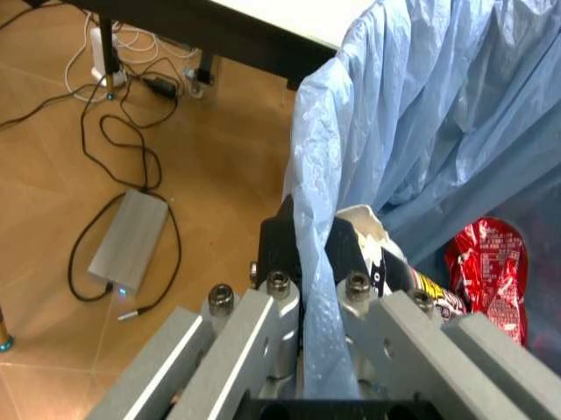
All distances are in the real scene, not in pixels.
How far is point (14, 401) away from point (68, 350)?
0.370ft

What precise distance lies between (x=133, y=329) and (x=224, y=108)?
813mm

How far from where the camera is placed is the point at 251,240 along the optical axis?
100.9cm

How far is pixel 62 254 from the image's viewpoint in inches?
31.61

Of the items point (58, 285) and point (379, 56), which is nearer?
point (379, 56)

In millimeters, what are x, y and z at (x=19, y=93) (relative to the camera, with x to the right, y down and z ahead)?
(-913, -316, 994)

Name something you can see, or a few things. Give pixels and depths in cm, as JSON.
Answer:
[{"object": "red packet", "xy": [490, 263], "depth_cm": 18.9}, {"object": "power brick", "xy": [131, 241], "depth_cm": 84.9}]

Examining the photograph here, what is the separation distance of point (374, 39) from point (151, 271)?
86.1 cm

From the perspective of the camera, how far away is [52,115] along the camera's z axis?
99.7cm

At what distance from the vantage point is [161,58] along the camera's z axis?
1290 mm

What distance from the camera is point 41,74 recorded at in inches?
41.70

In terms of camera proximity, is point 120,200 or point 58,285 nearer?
point 58,285

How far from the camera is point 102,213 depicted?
0.896m

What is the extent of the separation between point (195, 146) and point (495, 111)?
3.559 feet

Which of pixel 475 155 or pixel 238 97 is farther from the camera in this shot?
pixel 238 97

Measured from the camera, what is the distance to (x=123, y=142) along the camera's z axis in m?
1.043

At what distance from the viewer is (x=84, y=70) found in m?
1.138

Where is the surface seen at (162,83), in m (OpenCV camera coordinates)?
(-0.498, -0.417, 1.218)
